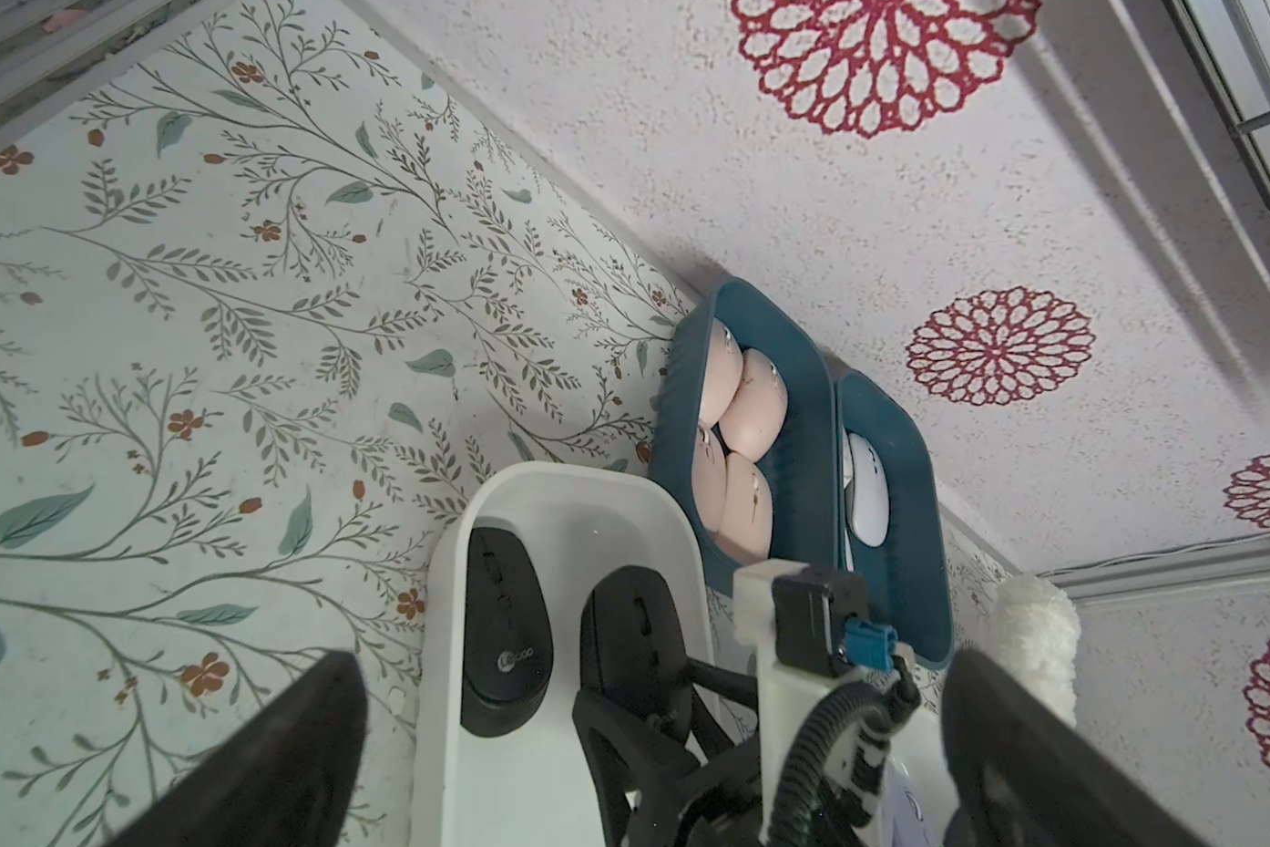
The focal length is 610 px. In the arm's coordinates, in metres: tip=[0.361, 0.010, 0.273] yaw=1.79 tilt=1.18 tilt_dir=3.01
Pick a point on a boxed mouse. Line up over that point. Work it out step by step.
Boxed mouse: at (504, 645)
Spot straight below the gripper: (267, 733)
Offset right in the picture: about 0.091 m
Offset up in the picture: about 0.038 m
Picture right, in the arm's axes = (cos(yaw), sin(yaw)) = (cos(1.79), sin(1.79)) = (-0.217, 0.976)
Picture up, in the arm's axes = (-sin(yaw), cos(yaw)) = (-0.976, -0.217)
Move = offset right * picture right + offset up * picture up = 0.091 * (-0.217, 0.976) + 0.038 * (-0.976, -0.217) = (-0.057, 0.081) m
Target = tip + move = (0.361, 0.010) + (-0.057, 0.081) = (0.304, 0.091) m
Length of the move = sqrt((-0.057)^2 + 0.081^2) = 0.099 m
Lined up before moving (within 0.02 m)? 0.099 >= 0.02, so no
